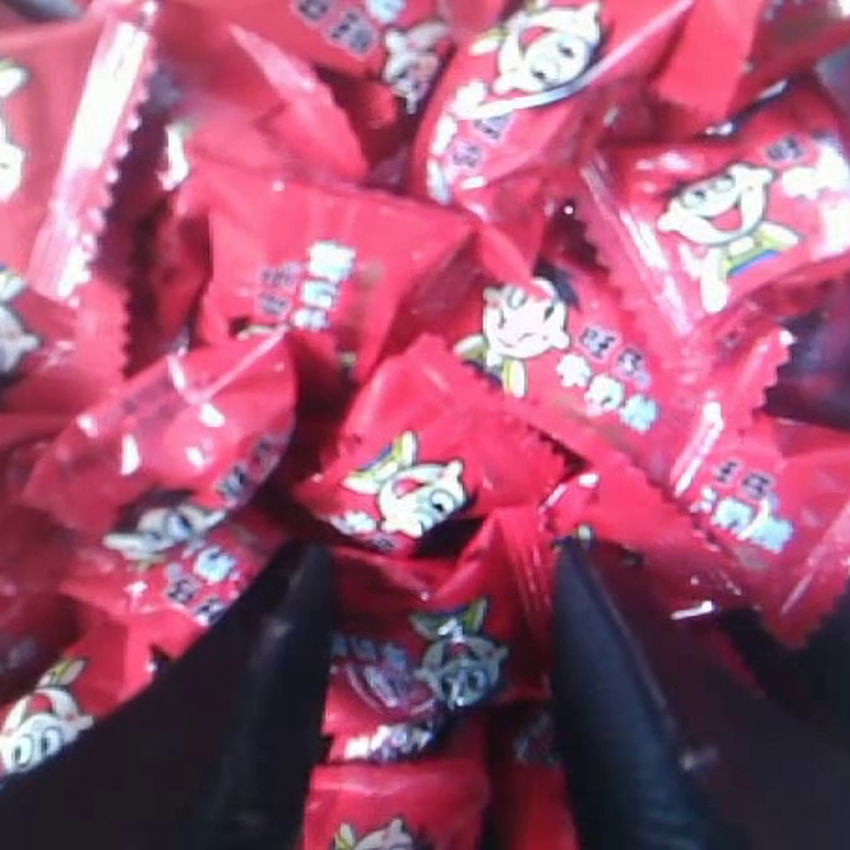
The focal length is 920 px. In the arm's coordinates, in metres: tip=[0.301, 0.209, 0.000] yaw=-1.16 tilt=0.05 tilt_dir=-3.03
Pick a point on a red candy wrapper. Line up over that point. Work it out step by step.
Red candy wrapper: at (180, 446)
Spot straight below the gripper: (446, 606)
Gap right in the image: about -0.031 m
Gap up in the image: about 0.027 m
Image right, in the arm's axes = (cos(yaw), sin(yaw)) = (cos(-1.16), sin(-1.16)) = (0.399, -0.917)
Image up, in the arm's axes = (-sin(yaw), cos(yaw)) = (0.917, 0.399)
Move = gap right * image right + gap up * image up = -0.031 * (0.399, -0.917) + 0.027 * (0.917, 0.399) = (0.012, 0.039) m
Goal = tip + move = (0.301, 0.209) + (0.012, 0.039) = (0.313, 0.248) m
Distance to move = sqrt(0.012^2 + 0.039^2) = 0.041 m
Lined up before the move (within 0.02 m)? 0.041 >= 0.02, so no
